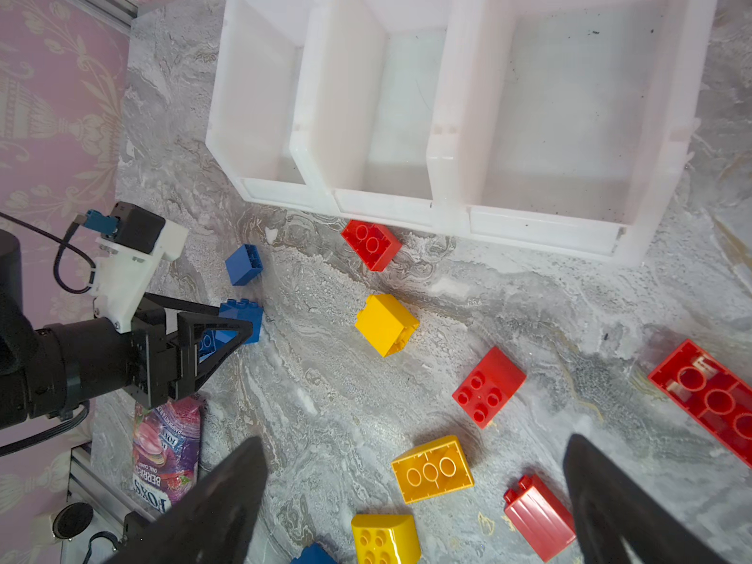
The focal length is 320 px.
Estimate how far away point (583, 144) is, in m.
0.233
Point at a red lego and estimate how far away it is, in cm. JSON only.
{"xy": [738, 415], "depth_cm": 17.9}
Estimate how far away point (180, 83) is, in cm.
46.6
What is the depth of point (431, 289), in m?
0.284
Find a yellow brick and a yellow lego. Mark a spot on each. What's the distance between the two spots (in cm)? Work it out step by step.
Yellow brick: pixel (385, 535), depth: about 27.4 cm
Yellow lego: pixel (432, 473), depth: about 25.8 cm
Offset across the image: about 7.1 cm
Depth offset = 27.4 - 25.8 = 1.6 cm
Straight-line distance = sqrt(offset across the image^2 + depth offset^2) = sqrt(7.1^2 + 1.6^2) = 7.3 cm
